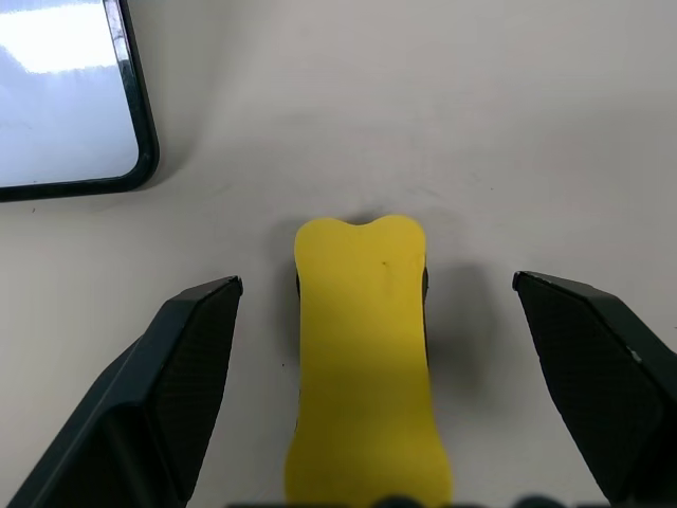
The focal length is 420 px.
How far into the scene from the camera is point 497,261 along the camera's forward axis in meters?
0.12

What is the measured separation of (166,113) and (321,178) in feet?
0.17

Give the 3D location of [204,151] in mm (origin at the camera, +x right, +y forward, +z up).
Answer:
(-40, 130, 32)

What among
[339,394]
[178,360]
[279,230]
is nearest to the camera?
[178,360]

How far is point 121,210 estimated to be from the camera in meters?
0.13

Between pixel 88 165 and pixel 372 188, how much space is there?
8.5cm

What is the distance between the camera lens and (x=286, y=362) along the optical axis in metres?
0.11

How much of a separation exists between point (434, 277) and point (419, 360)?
33mm

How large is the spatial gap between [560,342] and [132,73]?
126 mm

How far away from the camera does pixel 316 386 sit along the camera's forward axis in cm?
9.3

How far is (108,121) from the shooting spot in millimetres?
119

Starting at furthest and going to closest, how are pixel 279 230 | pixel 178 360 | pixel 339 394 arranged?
pixel 279 230
pixel 339 394
pixel 178 360

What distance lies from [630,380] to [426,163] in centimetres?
8.3

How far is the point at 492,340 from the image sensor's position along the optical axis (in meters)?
0.11

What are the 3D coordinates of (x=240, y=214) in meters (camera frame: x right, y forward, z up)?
(-0.028, 0.128, 0.012)

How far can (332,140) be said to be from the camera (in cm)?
12.9

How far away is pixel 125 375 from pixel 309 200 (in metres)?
0.08

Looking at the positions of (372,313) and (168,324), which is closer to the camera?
(168,324)

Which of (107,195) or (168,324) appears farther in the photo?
(107,195)

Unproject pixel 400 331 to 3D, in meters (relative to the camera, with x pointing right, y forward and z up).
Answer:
(0.016, 0.097, -0.018)

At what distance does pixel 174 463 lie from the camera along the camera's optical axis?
0.210 feet

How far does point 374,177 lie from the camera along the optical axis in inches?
5.06
